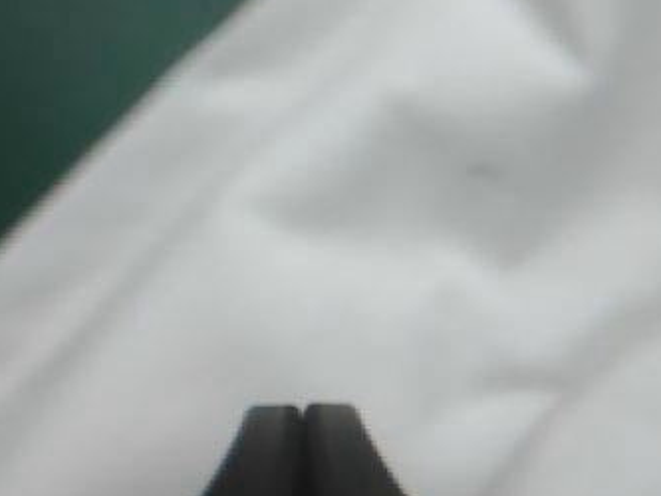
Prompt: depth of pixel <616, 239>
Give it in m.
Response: Roughly 0.176 m.

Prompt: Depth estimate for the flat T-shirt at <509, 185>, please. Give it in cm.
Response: Roughly 17.2 cm.

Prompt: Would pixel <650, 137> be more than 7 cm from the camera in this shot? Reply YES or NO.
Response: YES.

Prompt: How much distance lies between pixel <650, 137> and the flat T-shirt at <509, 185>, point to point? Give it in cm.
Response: Roughly 2.7 cm.

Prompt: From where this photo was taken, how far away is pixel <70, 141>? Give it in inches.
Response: Roughly 6.6 in.

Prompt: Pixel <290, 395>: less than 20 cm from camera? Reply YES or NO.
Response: YES.

